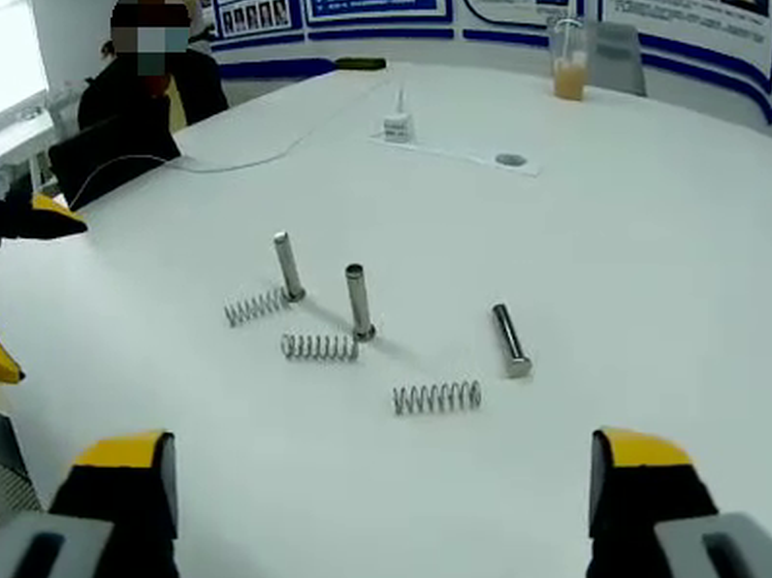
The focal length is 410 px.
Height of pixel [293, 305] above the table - 0.000 metres.
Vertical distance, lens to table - 0.212 metres.
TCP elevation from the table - 0.090 metres.
